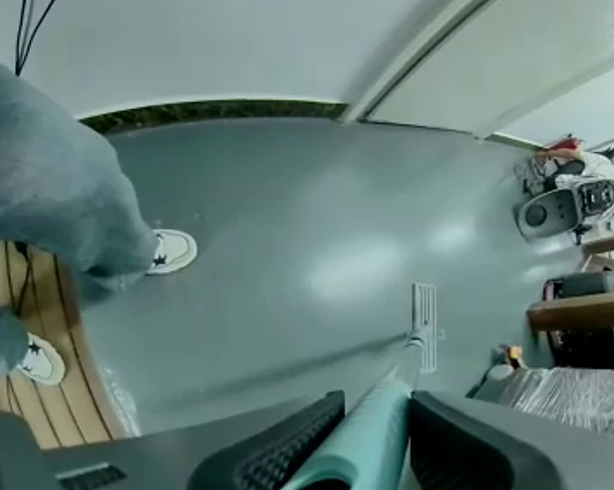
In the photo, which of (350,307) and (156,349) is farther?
(350,307)

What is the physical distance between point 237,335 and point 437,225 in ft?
3.43

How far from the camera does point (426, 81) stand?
3.185 feet

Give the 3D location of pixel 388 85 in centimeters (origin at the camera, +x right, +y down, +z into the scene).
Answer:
(31.3, -68.2, 97.8)

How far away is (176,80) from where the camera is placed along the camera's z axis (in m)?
0.73

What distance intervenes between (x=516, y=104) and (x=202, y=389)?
217.5cm

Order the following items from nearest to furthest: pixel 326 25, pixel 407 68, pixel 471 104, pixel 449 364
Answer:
1. pixel 326 25
2. pixel 407 68
3. pixel 449 364
4. pixel 471 104

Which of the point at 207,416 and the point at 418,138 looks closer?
the point at 207,416

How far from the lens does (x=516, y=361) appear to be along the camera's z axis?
3.488 ft

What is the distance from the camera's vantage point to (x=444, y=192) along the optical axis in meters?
1.30

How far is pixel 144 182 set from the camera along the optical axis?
32.27 inches

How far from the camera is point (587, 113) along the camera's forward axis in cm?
141.4

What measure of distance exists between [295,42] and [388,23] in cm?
30.0

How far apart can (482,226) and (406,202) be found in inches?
25.03

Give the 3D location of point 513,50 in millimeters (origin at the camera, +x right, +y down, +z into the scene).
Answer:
(823, -878, 761)

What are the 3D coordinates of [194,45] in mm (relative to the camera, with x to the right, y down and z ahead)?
(-334, -539, 633)

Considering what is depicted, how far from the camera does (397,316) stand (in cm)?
99.3

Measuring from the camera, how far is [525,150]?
2018 millimetres

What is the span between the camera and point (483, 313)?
1.19 meters

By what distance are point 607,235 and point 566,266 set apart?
6.010 ft

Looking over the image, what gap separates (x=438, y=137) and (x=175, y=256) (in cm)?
153.4

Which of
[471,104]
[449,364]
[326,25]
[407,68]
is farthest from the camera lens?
[471,104]
